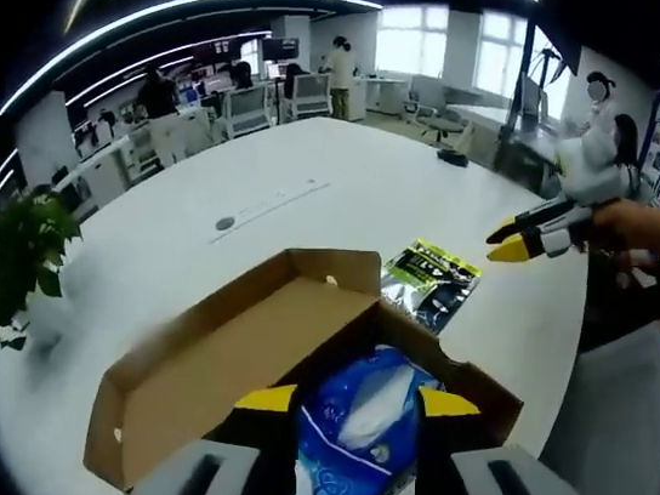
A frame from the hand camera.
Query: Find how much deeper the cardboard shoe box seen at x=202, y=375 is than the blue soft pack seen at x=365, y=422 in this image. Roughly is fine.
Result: roughly 35 millimetres
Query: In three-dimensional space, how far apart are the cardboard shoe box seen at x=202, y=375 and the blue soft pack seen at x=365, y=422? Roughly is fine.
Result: roughly 154 millimetres
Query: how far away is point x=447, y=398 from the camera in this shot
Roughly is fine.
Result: roughly 86 millimetres
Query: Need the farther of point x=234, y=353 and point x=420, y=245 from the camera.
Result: point x=420, y=245
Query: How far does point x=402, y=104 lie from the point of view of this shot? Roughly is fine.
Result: roughly 3759 millimetres
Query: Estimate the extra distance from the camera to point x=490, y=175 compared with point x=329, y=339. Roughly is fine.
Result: roughly 441 millimetres
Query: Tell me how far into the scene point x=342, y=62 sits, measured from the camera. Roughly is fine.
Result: roughly 2653 millimetres
